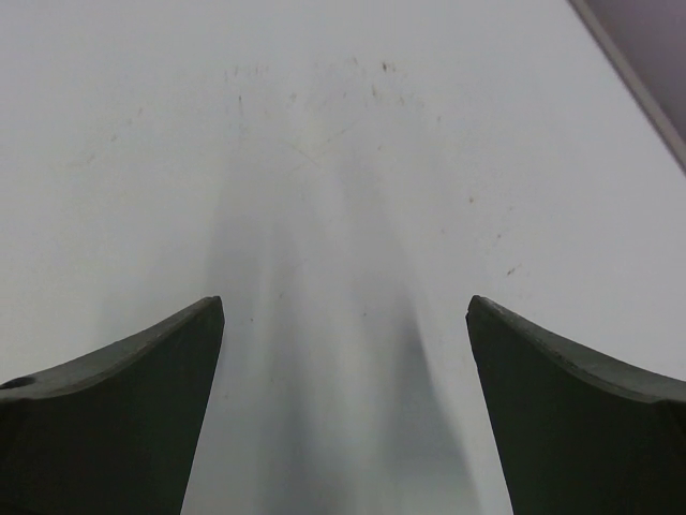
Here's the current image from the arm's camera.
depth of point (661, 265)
about 9.2 in
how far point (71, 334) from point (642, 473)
about 8.8 in
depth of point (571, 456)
about 3.2 in
